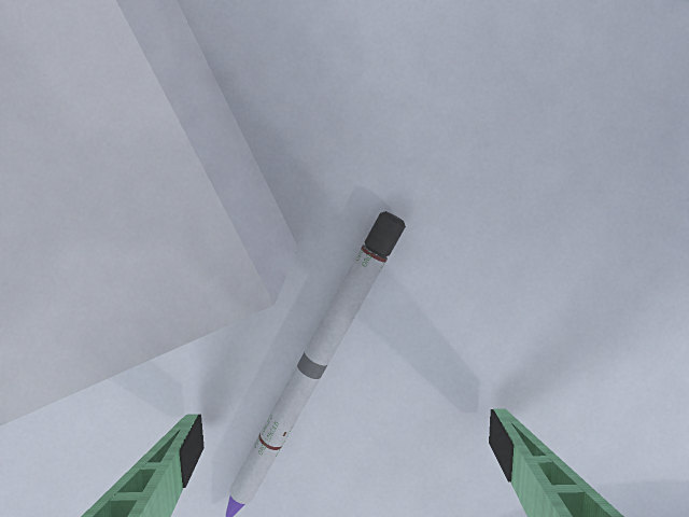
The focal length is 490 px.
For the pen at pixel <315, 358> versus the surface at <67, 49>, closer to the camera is the surface at <67, 49>.
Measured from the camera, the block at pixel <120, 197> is 3.1 in away.
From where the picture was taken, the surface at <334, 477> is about 5.7 in away.
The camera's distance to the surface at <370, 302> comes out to 5.2 in.
